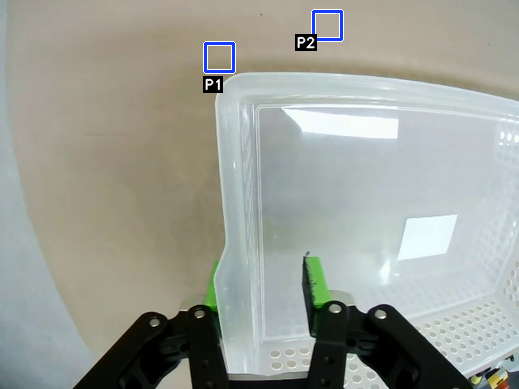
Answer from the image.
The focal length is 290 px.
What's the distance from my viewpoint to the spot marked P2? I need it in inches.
Roughly 5.5 inches
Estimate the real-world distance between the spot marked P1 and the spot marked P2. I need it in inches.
Roughly 2.5 inches
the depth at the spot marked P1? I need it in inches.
Roughly 5.7 inches
